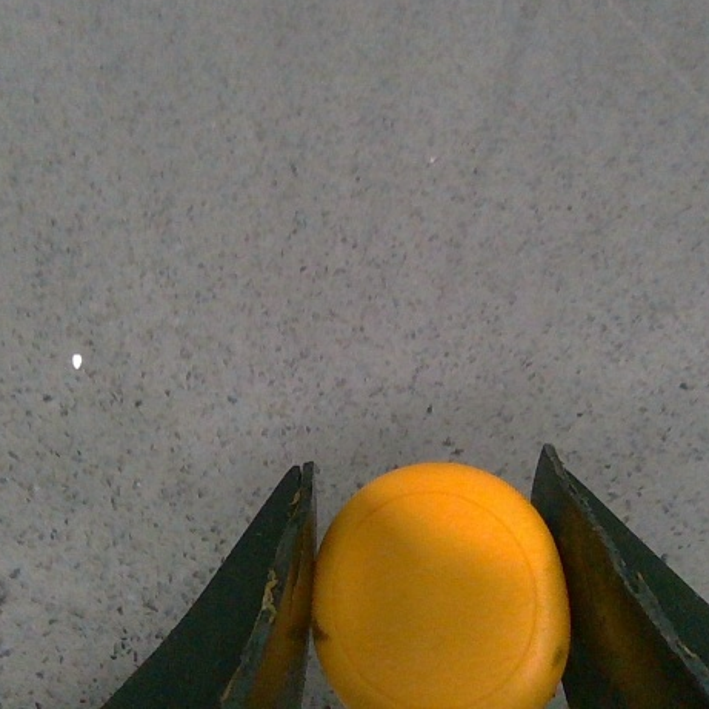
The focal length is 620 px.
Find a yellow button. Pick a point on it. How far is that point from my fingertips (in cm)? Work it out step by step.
Where the fingertips would meet: at (413, 478), depth ≈ 10.2 cm
Yellow button: at (440, 600), depth ≈ 7.8 cm
Forward = object depth − fingertip depth = 7.8 − 10.2 = -2.4 cm
Right of the fingertips ≈ 0.1 cm
Down from the fingertips ≈ 1.1 cm
Distance = √(forward² + right² + down²) = √((-2.4)² + 0.1² + 1.1²) = 2.6 cm
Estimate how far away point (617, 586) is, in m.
0.071
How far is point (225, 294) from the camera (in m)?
0.239
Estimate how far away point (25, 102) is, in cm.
29.5
